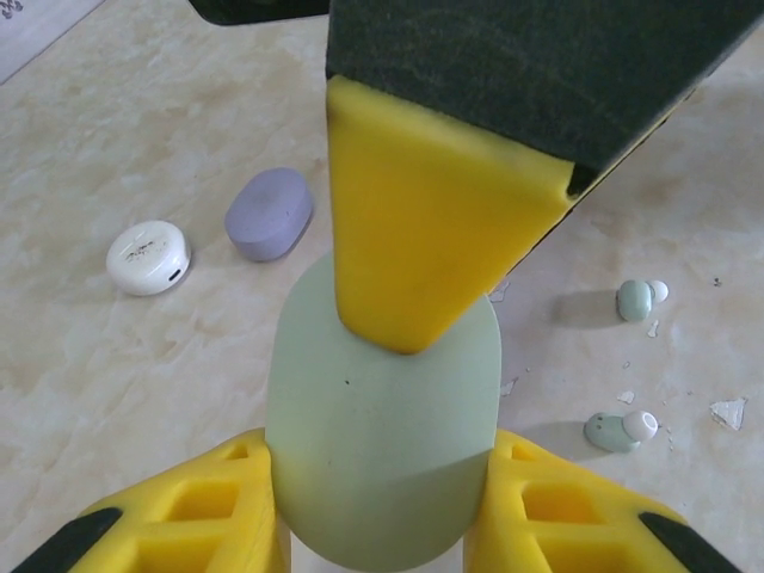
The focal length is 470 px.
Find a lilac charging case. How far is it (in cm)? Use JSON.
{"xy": [269, 215], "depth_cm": 27.0}
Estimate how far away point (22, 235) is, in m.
0.325
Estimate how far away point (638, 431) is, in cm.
19.3
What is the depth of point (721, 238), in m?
0.253
